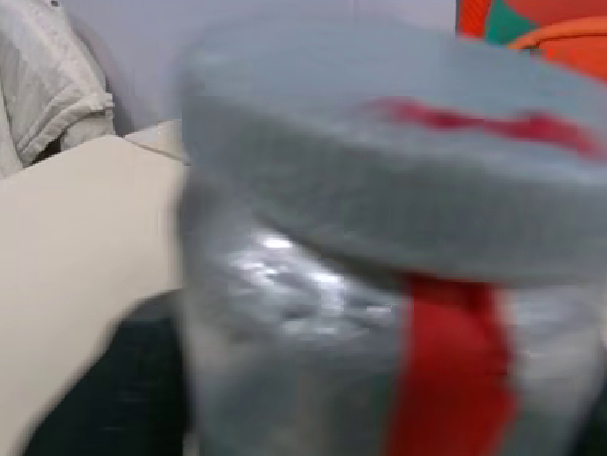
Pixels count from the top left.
> For my depth test, please say which of the spot at pixel (x=407, y=267) and the spot at pixel (x=73, y=87) is the farther object.
a. the spot at pixel (x=73, y=87)
b. the spot at pixel (x=407, y=267)
a
> Depth check: is the spot at pixel (x=89, y=42) in front of the spot at pixel (x=516, y=307) from the camera's point of view?
a. No
b. Yes
a
> distance from camera to the spot at pixel (x=25, y=156)?
a. 1842 millimetres
b. 478 millimetres
c. 750 millimetres
d. 1175 millimetres
c
> the camera and the spot at pixel (x=596, y=3) more than 200 millimetres apart?
a. No
b. Yes
b
